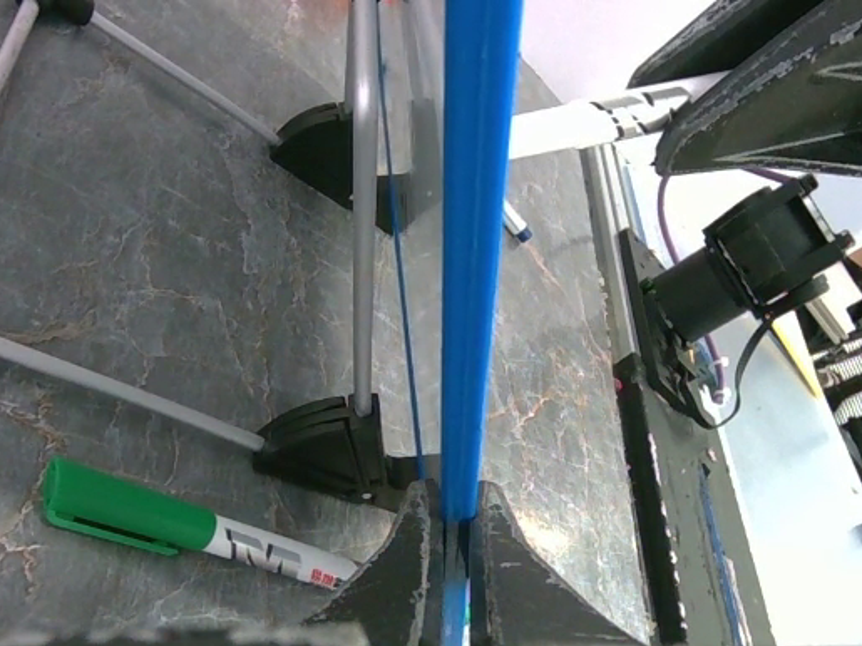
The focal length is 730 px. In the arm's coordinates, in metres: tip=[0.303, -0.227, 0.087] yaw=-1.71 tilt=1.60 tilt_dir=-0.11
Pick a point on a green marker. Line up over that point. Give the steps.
Green marker: pixel (101, 506)
Going straight down, the gripper lands at: (249, 624)
Gap right in the image ≈ -0.049 m
Gap up in the image ≈ 0.010 m
Image right, in the arm's axes = (cos(yaw), sin(yaw)) = (cos(-1.71), sin(-1.71)) = (-0.139, -0.990)
Image up, in the arm's axes = (-sin(yaw), cos(yaw)) = (0.990, -0.139)
Move = gap right * image right + gap up * image up = -0.049 * (-0.139, -0.990) + 0.010 * (0.990, -0.139) = (0.017, 0.047) m
Target = tip + move = (0.303, -0.227) + (0.017, 0.047) = (0.320, -0.180) m
Length of the move = sqrt(0.017^2 + 0.047^2) = 0.050 m
Lined up before the move (within 0.02 m)? 0.050 >= 0.02, so no
